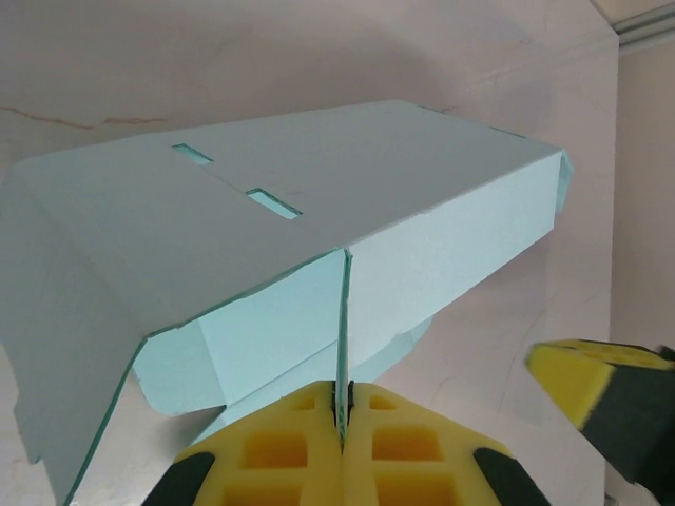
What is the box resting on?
The box is resting on a pale, marble-like surface.
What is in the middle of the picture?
A partly folded cardboard box
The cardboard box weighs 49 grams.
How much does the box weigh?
49 grams
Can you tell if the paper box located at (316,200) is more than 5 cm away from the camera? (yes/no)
yes
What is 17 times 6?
102
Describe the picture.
Yellow gripper fingers hold the edge of a pale, partly folded cardboard box on a light marbled surface, with another yellow and black tip at the right.
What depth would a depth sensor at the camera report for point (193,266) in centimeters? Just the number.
9.5
